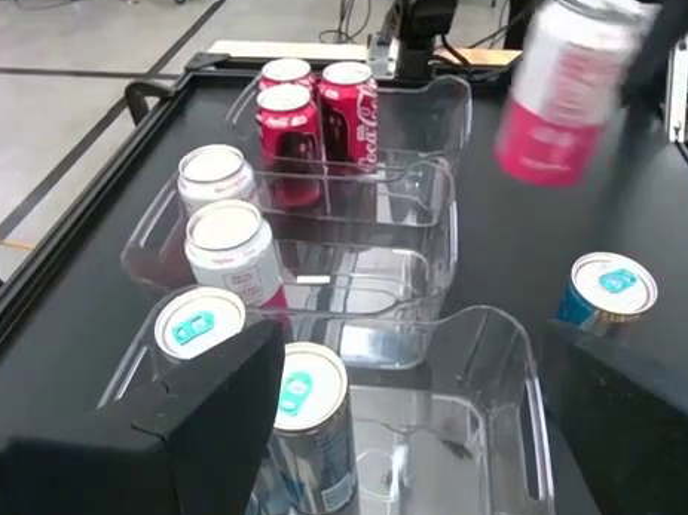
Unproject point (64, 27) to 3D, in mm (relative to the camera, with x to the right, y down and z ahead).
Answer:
(-1885, -1559, 3355)

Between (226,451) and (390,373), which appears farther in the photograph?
(390,373)

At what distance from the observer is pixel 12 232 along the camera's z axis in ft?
6.110

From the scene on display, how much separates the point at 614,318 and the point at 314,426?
19.0 centimetres

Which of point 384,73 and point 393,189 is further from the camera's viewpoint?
point 384,73

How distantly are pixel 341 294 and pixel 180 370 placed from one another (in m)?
0.394

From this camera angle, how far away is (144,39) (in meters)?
3.138

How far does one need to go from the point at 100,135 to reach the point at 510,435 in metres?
2.461

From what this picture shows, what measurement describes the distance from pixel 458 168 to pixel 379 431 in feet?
1.192

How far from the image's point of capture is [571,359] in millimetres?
90

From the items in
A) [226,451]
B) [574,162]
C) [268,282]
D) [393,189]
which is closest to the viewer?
[226,451]

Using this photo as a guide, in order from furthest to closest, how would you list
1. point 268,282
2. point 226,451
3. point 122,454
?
point 268,282
point 226,451
point 122,454

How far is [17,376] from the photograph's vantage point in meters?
0.437

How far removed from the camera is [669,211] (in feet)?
1.719

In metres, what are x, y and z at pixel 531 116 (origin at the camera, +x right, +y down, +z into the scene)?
(0.121, -0.091, 0.304)

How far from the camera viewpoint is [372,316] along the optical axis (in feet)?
1.151

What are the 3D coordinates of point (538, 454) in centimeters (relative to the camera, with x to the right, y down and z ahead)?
(10.7, 10.9, 25.7)

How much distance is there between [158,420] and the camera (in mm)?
63

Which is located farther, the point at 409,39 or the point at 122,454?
the point at 409,39

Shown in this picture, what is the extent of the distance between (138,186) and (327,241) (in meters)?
0.273

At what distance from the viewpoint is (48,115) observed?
2.502 meters

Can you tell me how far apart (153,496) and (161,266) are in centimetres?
36.6

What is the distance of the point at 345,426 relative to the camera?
0.263 meters
